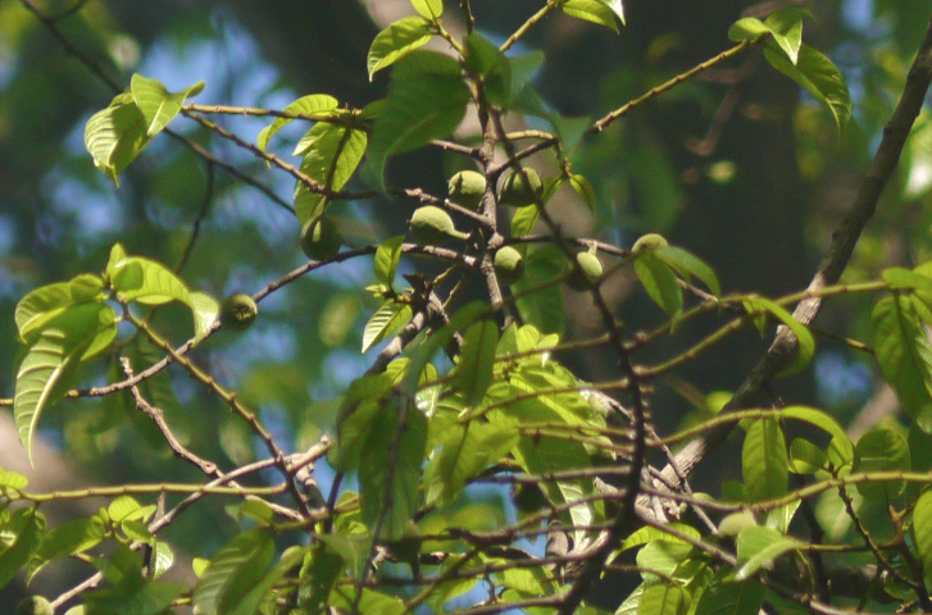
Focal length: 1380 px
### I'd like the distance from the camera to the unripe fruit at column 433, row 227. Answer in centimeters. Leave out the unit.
75.1

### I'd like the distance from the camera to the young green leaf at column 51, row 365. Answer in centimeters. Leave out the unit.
62.2

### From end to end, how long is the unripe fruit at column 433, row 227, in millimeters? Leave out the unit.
31

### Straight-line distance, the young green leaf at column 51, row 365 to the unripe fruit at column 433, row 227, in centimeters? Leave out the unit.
22.5

